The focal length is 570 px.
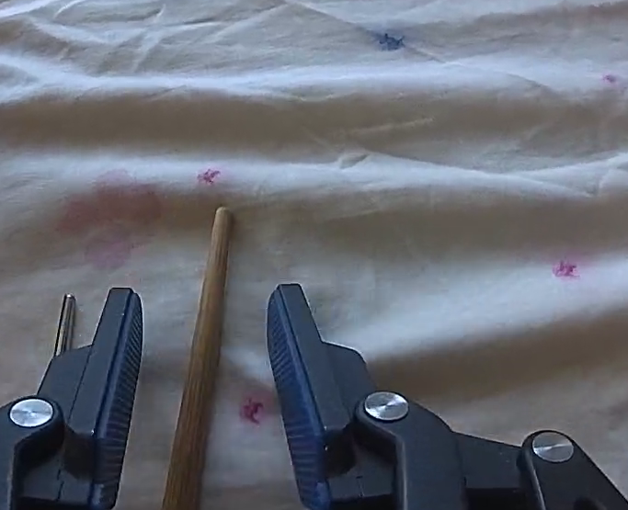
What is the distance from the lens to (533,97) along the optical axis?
0.15 meters

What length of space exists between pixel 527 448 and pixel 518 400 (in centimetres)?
3.8

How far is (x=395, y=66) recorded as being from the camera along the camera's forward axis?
0.16m

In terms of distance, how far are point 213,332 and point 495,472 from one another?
72mm

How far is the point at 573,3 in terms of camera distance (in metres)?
0.17

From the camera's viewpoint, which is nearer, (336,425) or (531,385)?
(336,425)

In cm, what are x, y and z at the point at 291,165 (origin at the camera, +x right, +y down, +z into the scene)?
(-0.6, -2.3, 14.9)

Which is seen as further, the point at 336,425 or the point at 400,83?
the point at 400,83

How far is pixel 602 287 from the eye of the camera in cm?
12.6

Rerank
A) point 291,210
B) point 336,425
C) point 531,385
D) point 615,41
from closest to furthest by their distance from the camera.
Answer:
point 336,425 < point 531,385 < point 291,210 < point 615,41

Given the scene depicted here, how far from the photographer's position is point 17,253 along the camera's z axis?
14.1 cm

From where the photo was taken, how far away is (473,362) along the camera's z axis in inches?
4.82

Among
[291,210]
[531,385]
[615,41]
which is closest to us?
[531,385]

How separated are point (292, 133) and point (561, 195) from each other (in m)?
0.07

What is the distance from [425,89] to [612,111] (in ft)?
0.20

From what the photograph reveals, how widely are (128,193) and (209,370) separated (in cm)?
5.6

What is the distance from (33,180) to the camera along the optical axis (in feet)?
0.50

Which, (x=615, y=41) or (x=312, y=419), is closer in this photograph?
(x=312, y=419)

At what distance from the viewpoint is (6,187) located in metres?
0.15

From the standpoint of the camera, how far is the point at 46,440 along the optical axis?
0.245ft

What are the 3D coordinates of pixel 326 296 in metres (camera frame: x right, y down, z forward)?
(0.003, 0.010, 0.132)

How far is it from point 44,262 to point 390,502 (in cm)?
11.0

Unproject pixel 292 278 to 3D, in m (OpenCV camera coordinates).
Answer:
(-0.005, 0.006, 0.134)
